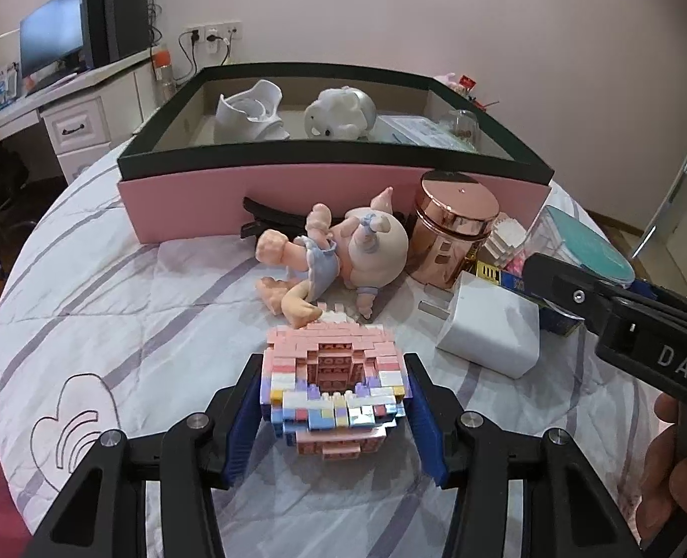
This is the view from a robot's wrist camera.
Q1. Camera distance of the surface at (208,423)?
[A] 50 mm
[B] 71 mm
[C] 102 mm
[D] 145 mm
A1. B

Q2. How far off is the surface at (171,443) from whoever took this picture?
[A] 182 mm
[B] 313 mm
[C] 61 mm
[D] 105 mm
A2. C

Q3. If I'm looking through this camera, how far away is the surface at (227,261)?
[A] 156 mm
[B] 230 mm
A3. A

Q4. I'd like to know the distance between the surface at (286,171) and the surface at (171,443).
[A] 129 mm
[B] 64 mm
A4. A

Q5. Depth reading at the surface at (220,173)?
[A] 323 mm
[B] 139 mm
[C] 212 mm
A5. B

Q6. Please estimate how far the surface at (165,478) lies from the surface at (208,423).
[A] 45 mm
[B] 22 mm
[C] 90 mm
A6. B

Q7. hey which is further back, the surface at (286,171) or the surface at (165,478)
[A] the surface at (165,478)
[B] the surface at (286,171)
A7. B

